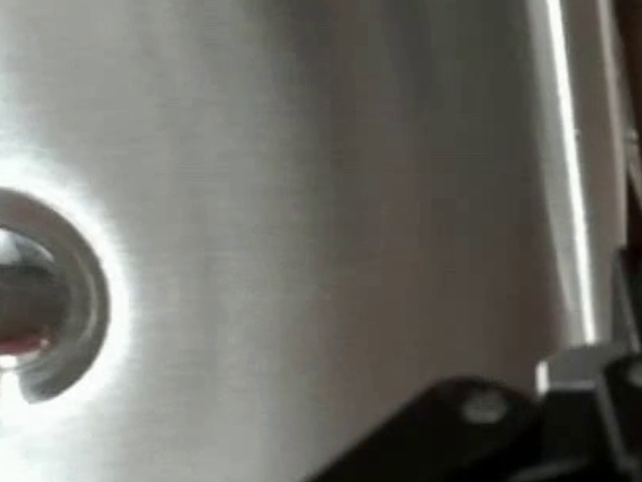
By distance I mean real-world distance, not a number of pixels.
Going straight from the spot at pixel (7,361) to the spot at pixel (463,274) covers 136mm.
The estimated depth of the spot at pixel (7,361) from the camera is 356mm.
The estimated depth of the spot at pixel (463,274) from the camera is 326mm.
The distance between the lens and the spot at pixel (368,199) is 326mm.
Measured from the camera, the spot at pixel (335,301) is 337mm away.
In this image, the depth of the spot at pixel (523,230) is roughly 318mm.
